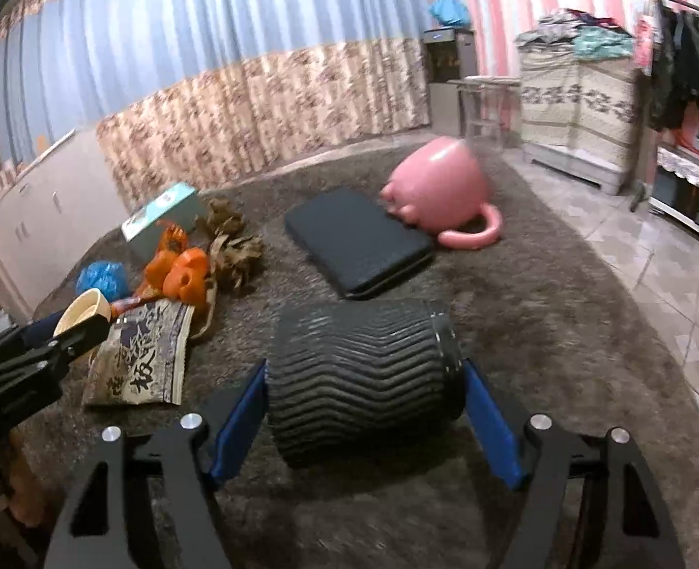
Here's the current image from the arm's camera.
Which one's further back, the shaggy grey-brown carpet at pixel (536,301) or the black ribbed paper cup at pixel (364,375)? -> the shaggy grey-brown carpet
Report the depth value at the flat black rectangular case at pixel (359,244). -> 23.2 cm
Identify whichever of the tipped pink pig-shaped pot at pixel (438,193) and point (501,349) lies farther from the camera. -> the tipped pink pig-shaped pot at pixel (438,193)
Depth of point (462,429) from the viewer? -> 12.1 cm
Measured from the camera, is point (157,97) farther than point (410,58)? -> no
